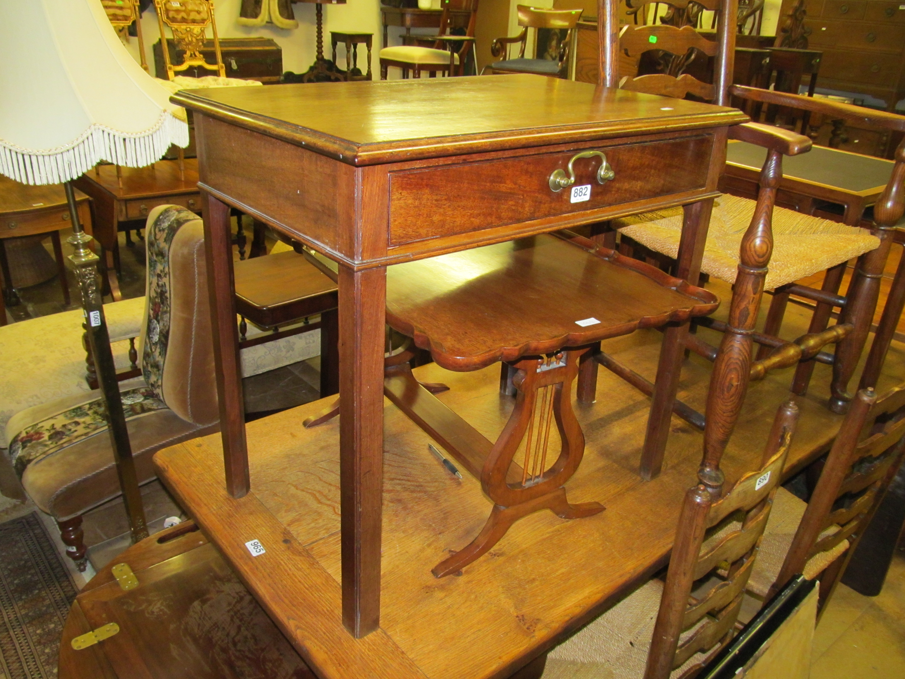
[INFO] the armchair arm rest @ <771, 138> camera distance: 192 centimeters.
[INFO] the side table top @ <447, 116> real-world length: 96 centimeters.
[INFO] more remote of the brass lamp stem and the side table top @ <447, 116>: The brass lamp stem.
